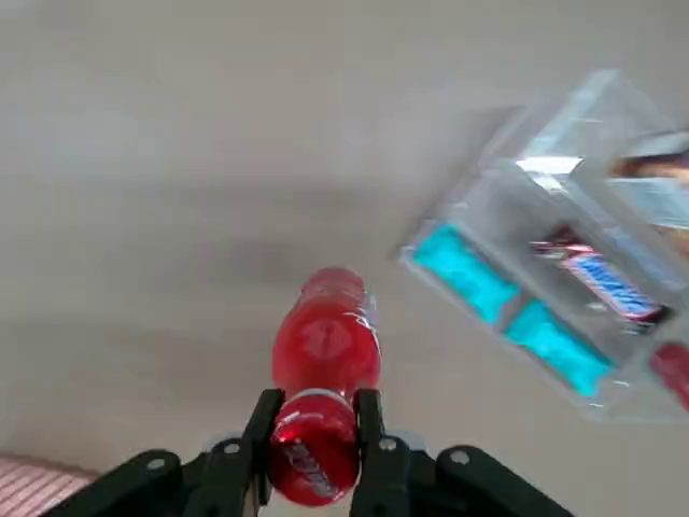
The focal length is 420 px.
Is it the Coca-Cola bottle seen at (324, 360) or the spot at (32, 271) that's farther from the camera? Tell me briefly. Looks like the spot at (32, 271).
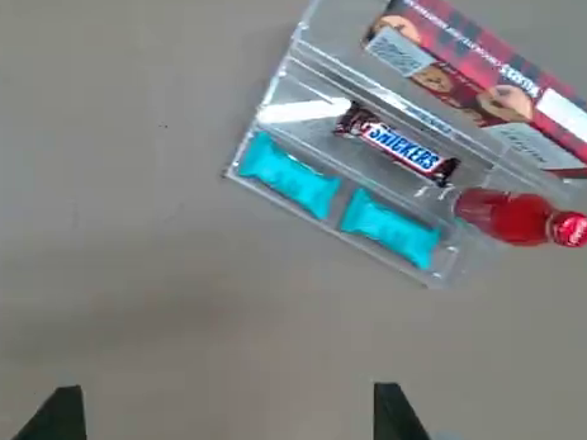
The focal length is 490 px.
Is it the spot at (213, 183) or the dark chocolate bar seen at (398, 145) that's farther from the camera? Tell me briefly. Looks like the spot at (213, 183).
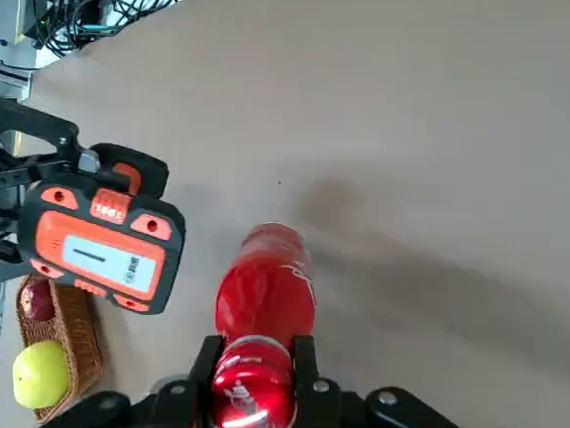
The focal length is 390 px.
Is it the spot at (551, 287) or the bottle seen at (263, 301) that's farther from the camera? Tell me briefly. Looks like the spot at (551, 287).
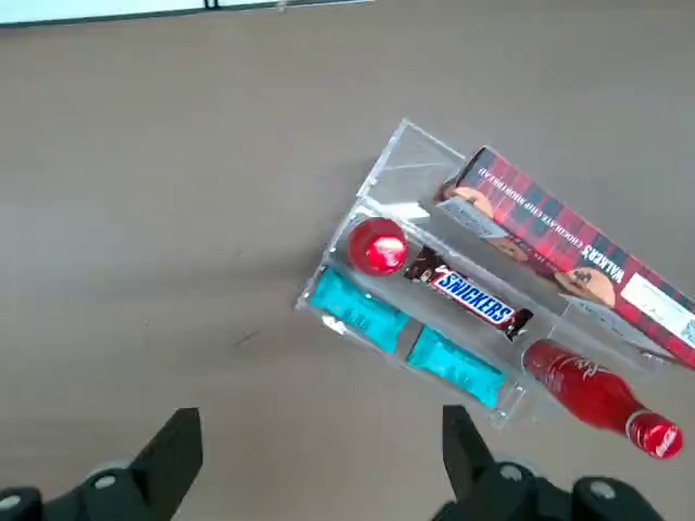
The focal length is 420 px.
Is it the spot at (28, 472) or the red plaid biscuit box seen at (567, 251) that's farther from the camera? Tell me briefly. Looks like the spot at (28, 472).
